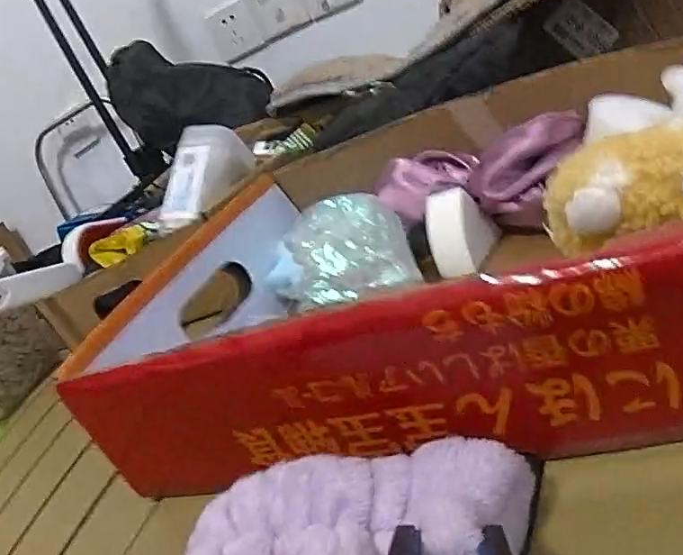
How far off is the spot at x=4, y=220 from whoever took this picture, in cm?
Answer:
143.8 centimetres.
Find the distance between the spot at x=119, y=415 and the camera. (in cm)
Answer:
26.1 centimetres.
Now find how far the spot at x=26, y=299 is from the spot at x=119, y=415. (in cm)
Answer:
30.3 centimetres.
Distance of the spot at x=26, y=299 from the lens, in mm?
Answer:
510 millimetres.
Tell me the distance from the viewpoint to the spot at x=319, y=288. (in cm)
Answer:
30.9 centimetres.
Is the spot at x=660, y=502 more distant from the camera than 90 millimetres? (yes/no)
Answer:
Yes.
